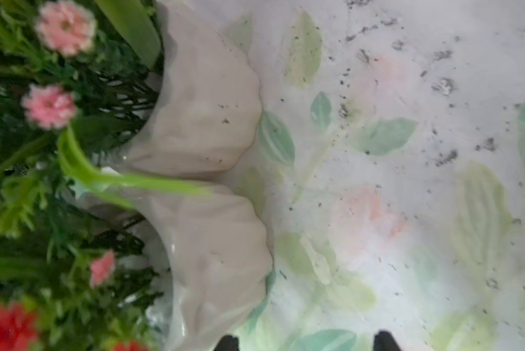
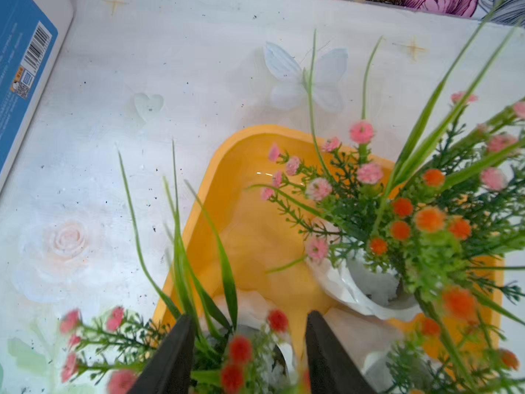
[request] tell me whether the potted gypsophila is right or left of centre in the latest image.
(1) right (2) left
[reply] 1
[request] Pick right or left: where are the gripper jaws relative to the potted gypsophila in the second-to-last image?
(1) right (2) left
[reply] 1
